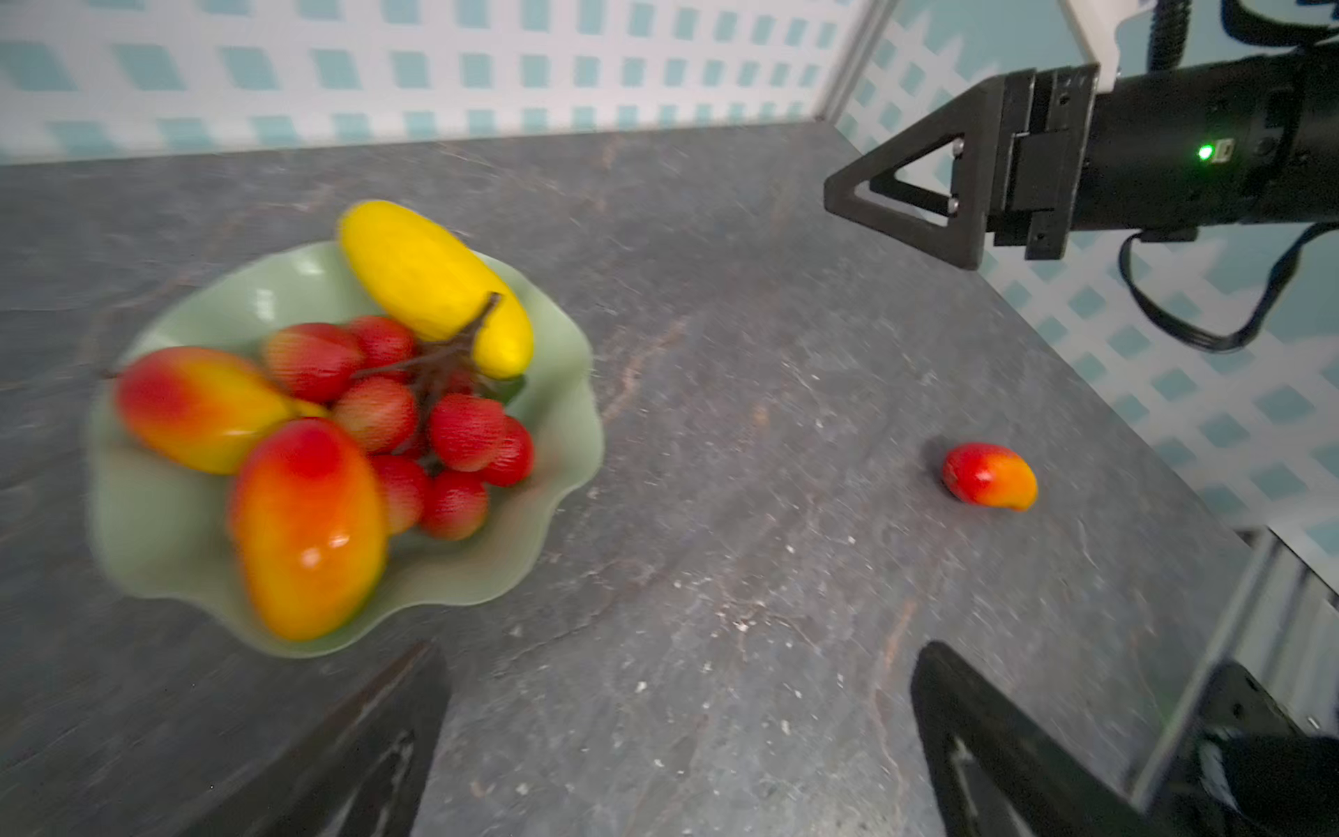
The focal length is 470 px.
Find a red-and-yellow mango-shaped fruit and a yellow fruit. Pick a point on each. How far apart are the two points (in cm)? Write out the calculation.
Red-and-yellow mango-shaped fruit: at (304, 510), depth ≈ 17.6 cm
Yellow fruit: at (420, 271), depth ≈ 25.6 cm
Gap across the image ≈ 10.5 cm
Depth gap = 25.6 − 17.6 = 8.0 cm
Distance = √(gap across the image² + depth gap²) = √(10.5² + 8.0²) = 13.2 cm
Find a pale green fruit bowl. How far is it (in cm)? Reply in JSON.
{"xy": [155, 503], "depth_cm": 20.4}
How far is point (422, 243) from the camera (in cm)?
26.0
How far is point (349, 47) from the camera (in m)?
0.406
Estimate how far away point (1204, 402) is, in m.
0.485
